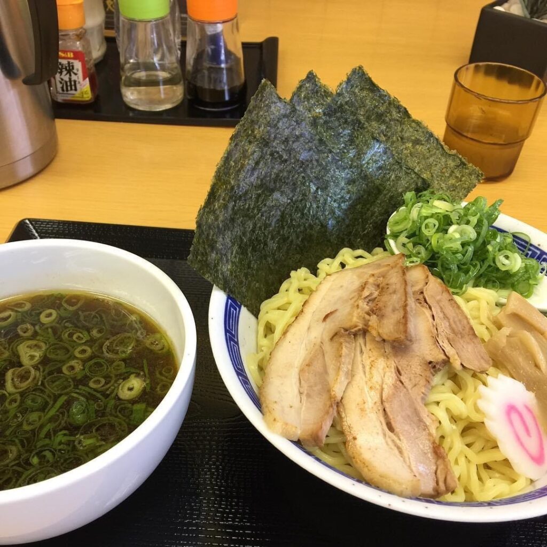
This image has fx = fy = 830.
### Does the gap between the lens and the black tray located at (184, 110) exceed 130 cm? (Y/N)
N

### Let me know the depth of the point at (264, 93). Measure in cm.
47.1

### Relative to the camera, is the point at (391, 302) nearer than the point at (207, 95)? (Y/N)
Y

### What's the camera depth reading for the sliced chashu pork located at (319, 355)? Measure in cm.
44.0

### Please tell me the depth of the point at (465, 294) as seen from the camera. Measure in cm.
49.6

